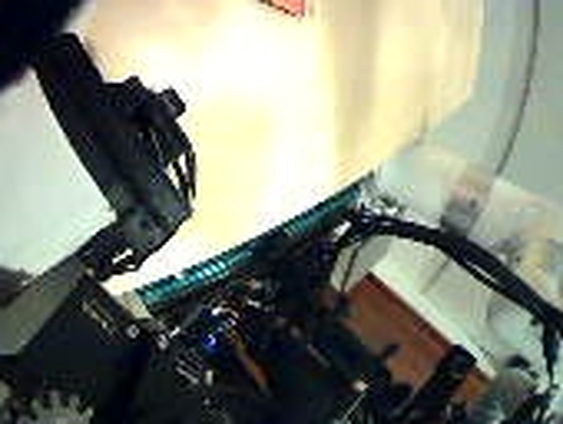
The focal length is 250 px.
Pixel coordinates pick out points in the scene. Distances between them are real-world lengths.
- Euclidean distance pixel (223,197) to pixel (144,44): 0.10 meters.
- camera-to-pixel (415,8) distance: 0.18 meters.
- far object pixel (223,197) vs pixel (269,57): Pixel (223,197).
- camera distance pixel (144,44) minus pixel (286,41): -0.04 meters.
